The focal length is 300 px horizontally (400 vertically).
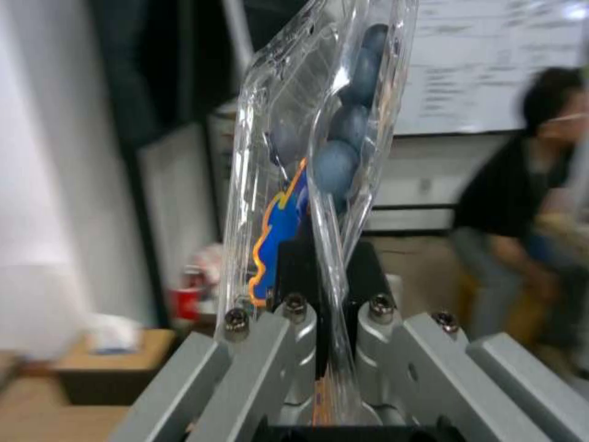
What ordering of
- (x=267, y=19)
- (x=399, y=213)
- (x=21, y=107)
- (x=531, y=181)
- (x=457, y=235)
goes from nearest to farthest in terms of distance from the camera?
(x=21, y=107), (x=267, y=19), (x=531, y=181), (x=457, y=235), (x=399, y=213)

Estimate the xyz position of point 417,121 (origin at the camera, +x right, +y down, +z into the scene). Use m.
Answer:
(0.950, -0.592, 2.316)

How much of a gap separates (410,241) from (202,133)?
6.826 ft

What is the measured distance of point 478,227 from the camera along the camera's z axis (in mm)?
1525

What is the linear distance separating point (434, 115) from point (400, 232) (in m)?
0.892

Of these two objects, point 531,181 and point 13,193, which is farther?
point 531,181

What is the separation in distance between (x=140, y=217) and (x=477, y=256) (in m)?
1.474

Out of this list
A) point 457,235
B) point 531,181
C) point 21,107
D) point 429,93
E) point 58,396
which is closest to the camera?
point 21,107

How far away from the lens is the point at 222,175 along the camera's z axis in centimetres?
131.8

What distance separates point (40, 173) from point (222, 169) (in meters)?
0.741

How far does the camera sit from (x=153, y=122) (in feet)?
2.296

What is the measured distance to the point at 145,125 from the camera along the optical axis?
0.697 m

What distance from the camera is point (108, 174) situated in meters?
0.745

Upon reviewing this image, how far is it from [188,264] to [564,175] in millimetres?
1655

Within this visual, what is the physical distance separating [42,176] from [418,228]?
9.234ft

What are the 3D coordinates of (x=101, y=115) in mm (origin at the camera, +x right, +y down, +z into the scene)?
(-470, -195, 717)

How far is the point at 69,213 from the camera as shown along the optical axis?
648 mm

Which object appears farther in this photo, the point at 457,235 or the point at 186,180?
the point at 457,235

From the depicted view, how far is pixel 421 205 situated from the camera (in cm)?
278.6

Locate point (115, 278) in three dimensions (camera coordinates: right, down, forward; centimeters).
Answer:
(-47.3, 11.0, 78.0)

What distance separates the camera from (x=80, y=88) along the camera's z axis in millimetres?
660

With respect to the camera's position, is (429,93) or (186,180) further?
(429,93)

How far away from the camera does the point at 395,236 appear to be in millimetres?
2766
